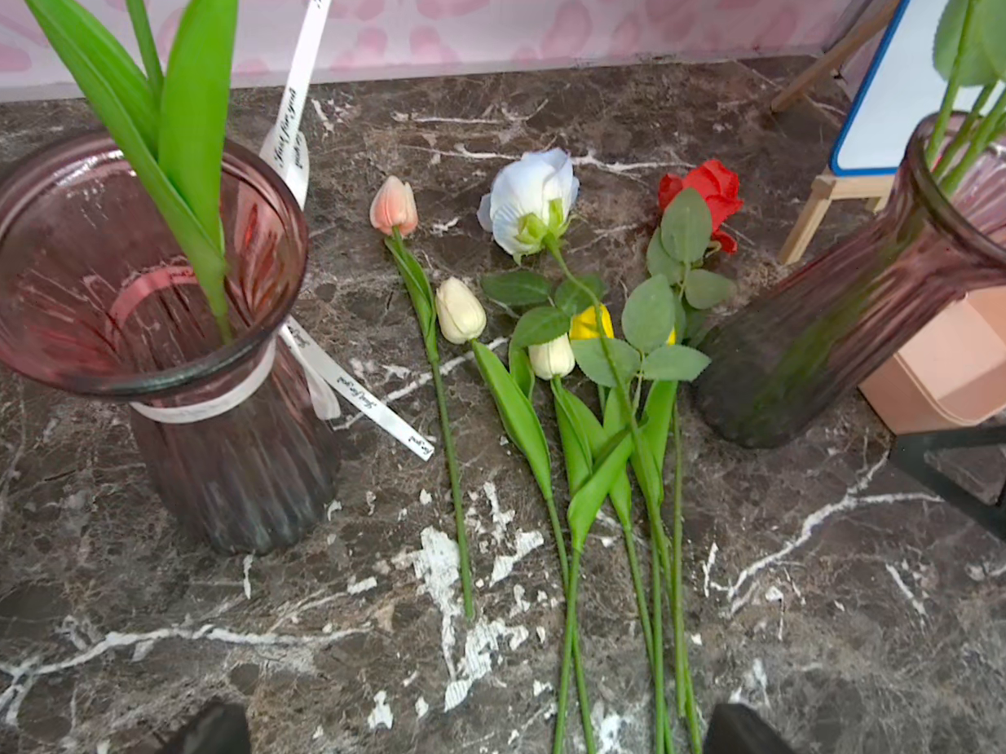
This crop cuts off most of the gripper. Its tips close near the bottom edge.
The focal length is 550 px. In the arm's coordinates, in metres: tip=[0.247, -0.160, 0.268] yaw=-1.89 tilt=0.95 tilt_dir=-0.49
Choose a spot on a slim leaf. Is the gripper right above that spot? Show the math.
Slim leaf: at (196, 85)
Going straight down, the gripper lands at: (378, 719)
Error right in the picture ≈ -0.078 m
Error up in the picture ≈ 0.154 m
Picture right, in the arm's axes = (cos(yaw), sin(yaw)) = (cos(-1.89), sin(-1.89)) = (-0.314, -0.949)
Picture up, in the arm's axes = (-sin(yaw), cos(yaw)) = (0.949, -0.314)
Move = error right × picture right + error up × picture up = -0.078 × (-0.314, -0.949) + 0.154 × (0.949, -0.314) = (0.171, 0.026) m
New position = tip + move = (0.247, -0.160) + (0.171, 0.026) = (0.418, -0.134) m
Distance to move = √(0.171² + 0.026²) = 0.173 m
Lined up (within 0.02 m)? 0.173 ≥ 0.02, so no
